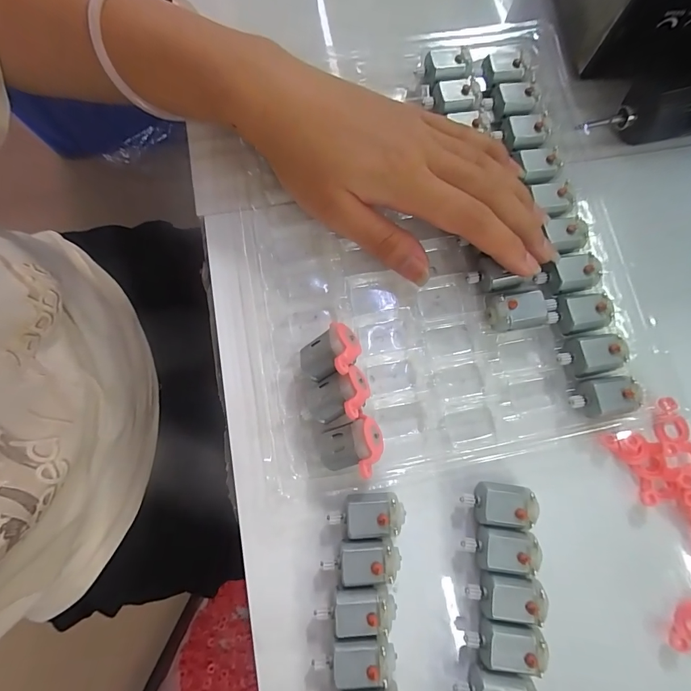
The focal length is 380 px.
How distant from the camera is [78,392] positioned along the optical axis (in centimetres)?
27.8

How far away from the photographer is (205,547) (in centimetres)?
40.9

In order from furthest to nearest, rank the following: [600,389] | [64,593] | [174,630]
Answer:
[174,630] > [64,593] > [600,389]

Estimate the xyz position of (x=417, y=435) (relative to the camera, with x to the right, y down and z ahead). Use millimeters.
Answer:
(37, 46, 195)

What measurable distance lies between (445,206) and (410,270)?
1.33 inches

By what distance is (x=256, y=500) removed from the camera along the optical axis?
0.617 ft

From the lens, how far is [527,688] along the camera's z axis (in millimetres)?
160

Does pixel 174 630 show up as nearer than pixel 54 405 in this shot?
No

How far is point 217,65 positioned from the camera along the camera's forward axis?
0.602 feet

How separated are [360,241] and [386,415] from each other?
0.091 meters

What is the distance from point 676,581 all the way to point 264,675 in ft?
0.663

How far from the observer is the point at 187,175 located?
44.35 inches

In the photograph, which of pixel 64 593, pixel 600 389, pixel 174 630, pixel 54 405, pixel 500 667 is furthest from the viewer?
pixel 174 630

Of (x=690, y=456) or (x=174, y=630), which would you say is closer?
(x=690, y=456)

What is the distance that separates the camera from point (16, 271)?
9.47 inches

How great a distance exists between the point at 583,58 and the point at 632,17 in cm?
3.0

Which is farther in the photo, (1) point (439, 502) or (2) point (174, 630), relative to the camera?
(2) point (174, 630)

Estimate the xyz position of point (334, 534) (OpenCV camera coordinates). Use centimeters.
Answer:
(-0.5, 9.2, 18.5)

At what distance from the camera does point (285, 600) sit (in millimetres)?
177

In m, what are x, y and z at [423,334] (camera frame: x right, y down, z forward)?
(0.043, -0.006, 0.208)

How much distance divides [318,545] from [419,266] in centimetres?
14.6

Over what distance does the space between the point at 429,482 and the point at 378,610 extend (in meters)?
0.061

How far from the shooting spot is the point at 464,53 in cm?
23.5
